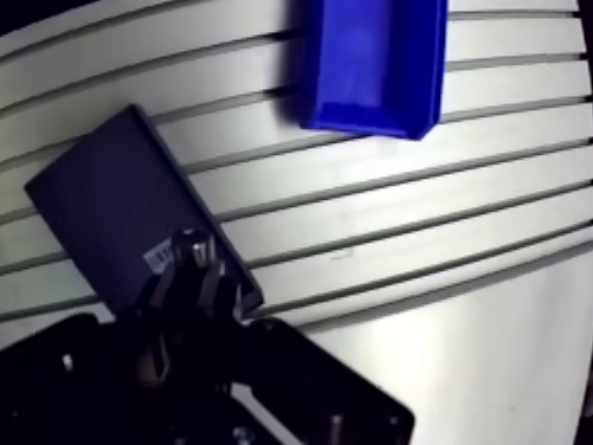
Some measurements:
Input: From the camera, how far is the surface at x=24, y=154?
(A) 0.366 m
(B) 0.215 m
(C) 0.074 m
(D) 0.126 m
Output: (A)
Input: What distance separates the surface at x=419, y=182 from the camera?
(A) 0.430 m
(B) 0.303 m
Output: (A)
